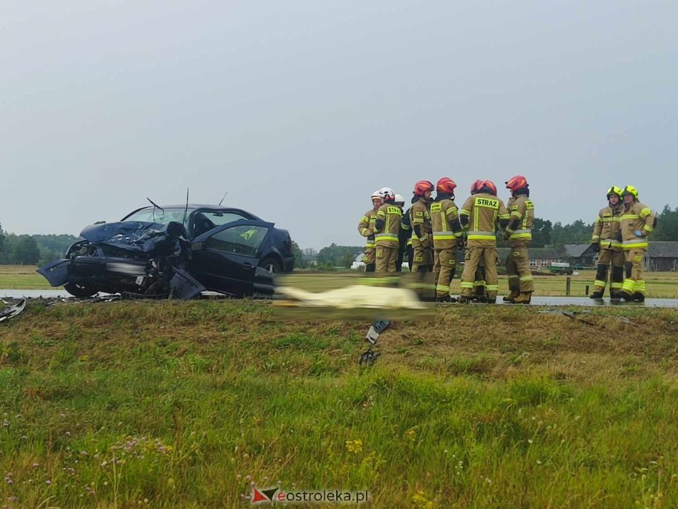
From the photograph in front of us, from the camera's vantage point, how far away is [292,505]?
3600 millimetres

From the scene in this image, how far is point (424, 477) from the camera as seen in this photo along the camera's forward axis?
409 cm

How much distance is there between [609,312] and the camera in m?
9.36

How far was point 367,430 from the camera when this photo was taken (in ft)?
15.8

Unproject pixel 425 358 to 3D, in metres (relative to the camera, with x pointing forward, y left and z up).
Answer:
(7.09, -0.97, -1.18)

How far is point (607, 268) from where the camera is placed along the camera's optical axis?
13.3m

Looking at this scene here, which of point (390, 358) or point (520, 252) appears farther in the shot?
point (520, 252)

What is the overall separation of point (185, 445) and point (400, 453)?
1.52 m

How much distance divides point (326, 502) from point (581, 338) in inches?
215

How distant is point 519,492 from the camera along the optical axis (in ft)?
12.7

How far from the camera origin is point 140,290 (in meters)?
9.61

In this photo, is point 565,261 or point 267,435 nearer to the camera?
point 267,435

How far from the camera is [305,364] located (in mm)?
6861

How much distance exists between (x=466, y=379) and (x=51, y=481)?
401 cm

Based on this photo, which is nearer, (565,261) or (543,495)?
(543,495)

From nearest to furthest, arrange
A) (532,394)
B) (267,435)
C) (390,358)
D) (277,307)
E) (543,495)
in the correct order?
(277,307)
(543,495)
(267,435)
(532,394)
(390,358)

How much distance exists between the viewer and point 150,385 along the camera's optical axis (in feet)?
18.8

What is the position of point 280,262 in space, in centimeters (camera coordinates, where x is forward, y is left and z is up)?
(1005, 95, -13)

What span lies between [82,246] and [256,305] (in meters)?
2.81

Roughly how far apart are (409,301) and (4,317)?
8.40 meters

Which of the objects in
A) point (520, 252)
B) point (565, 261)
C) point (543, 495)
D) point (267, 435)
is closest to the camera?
point (543, 495)

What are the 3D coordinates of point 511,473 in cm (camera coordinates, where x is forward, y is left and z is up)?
(412, -112, -143)

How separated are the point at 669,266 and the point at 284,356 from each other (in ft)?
186
